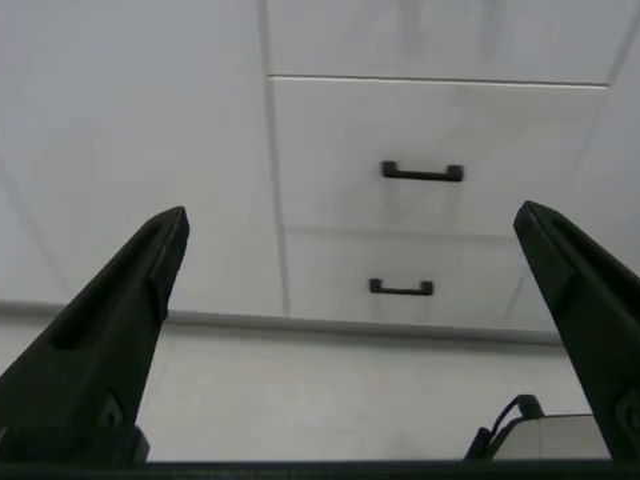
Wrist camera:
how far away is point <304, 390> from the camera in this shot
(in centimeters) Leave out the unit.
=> 74.6
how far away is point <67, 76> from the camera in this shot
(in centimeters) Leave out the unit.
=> 50.8
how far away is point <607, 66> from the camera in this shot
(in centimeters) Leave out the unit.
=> 44.6
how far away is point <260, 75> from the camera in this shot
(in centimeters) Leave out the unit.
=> 48.4
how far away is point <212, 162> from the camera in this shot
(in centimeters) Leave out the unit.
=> 56.0
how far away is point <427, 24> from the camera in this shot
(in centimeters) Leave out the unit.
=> 43.7
